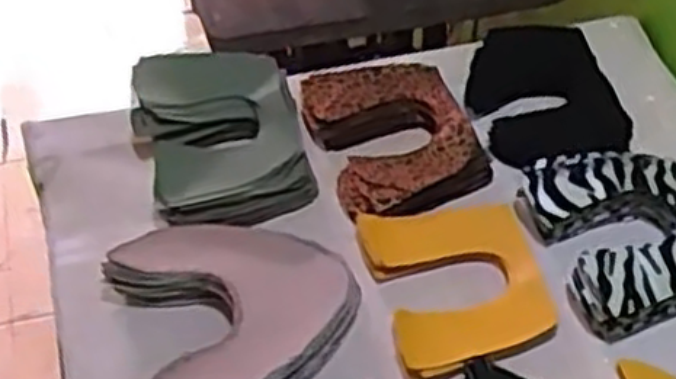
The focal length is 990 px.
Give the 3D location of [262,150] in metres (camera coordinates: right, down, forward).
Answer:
(-0.065, -0.033, 0.859)

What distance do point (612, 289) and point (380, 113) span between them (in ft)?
0.944

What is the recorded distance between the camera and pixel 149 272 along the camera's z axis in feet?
2.490

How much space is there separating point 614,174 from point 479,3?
378 mm

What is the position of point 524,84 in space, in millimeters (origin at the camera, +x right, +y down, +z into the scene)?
(174, -97, 939)

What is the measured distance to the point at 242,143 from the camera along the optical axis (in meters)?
0.883

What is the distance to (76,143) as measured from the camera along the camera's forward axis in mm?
914

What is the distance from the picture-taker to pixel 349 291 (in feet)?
2.426

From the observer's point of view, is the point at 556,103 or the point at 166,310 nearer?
the point at 166,310

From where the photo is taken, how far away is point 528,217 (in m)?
0.816

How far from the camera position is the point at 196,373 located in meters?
0.692

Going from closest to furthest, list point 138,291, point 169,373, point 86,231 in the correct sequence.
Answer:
point 169,373 < point 138,291 < point 86,231

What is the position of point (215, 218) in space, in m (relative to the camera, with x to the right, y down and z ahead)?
(-0.101, 0.024, 0.825)

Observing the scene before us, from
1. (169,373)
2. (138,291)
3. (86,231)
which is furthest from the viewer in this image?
(86,231)

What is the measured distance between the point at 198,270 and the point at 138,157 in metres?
0.178

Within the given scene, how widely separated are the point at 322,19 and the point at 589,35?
27.8cm

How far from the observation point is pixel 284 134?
87.1 cm

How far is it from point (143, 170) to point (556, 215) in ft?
1.186

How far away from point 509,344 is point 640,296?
10.1 centimetres

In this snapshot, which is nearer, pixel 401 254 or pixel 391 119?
pixel 401 254

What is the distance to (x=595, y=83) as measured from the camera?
0.920 m

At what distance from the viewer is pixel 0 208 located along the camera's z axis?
1.933 metres

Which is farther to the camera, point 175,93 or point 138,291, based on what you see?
point 175,93
